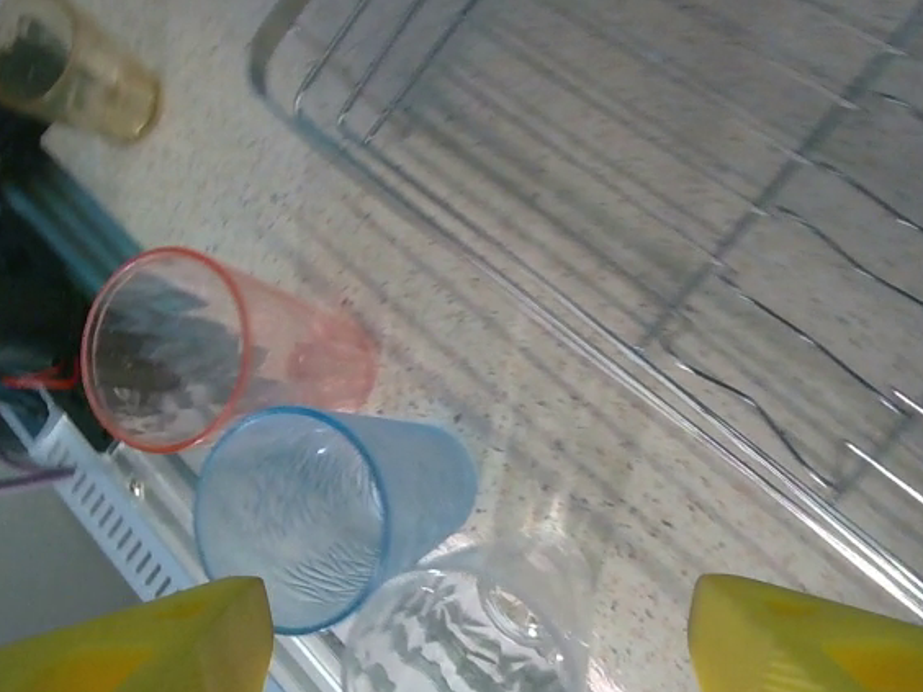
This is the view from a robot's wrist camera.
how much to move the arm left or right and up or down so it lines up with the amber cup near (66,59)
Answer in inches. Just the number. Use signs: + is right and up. [-9.6, 2.8]
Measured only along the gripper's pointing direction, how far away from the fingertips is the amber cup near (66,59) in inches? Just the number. 13.9
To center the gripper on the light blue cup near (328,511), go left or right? left
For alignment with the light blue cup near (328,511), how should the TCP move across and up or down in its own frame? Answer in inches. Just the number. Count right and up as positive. [-2.9, -5.3]
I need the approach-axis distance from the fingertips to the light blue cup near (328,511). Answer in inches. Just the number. 7.5
